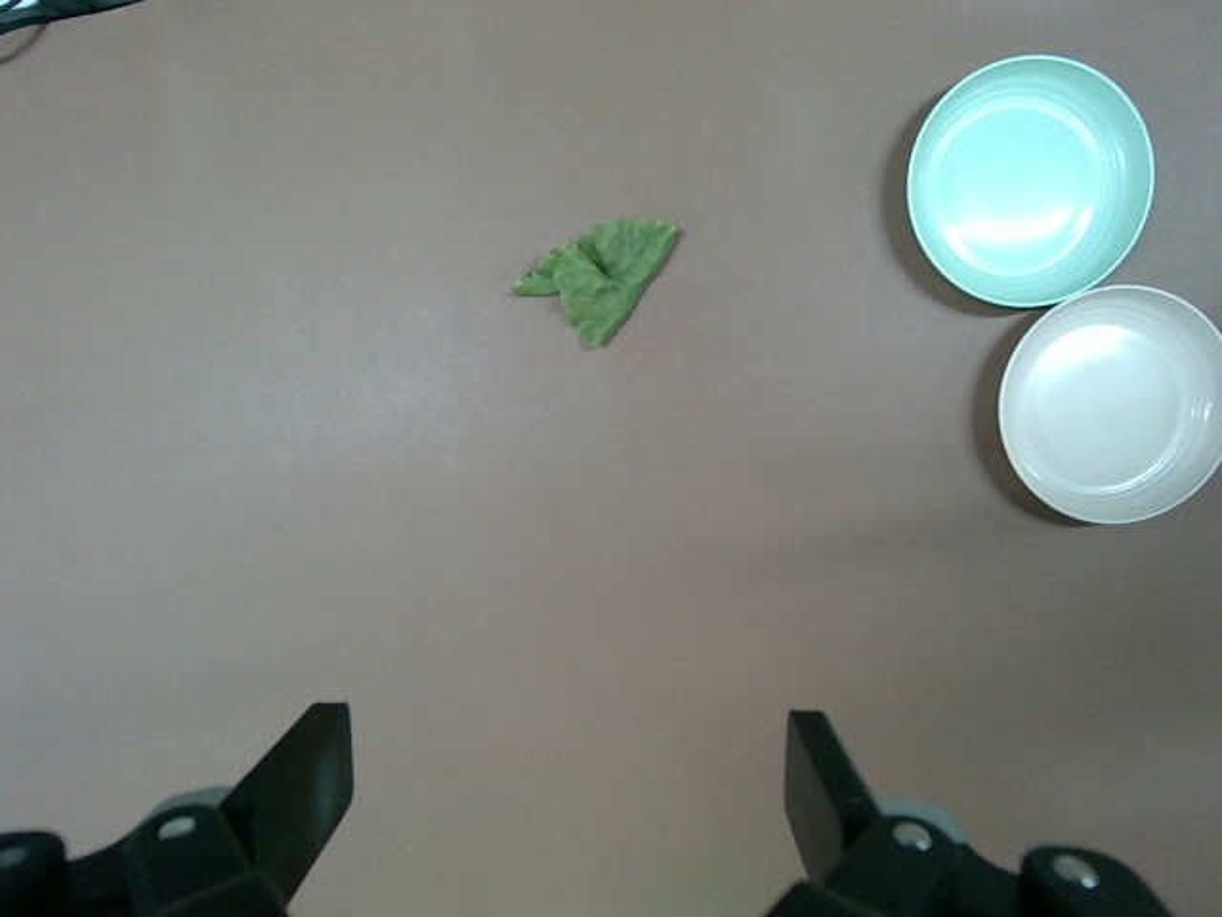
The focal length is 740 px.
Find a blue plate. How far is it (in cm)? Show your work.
Pixel: (1033, 157)
Edges: (973, 294), (1087, 67)
Size in pixels = √((1087 − 973)² + (294 − 67)²) = 254 px
Actual size ≈ 19.8 cm
Depth = focal length × actual size / size in pixels = 740 × 19.8 / 254 = 57.7 cm
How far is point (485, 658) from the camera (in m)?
0.665
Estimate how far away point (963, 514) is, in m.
0.644
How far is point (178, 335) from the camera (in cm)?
64.7
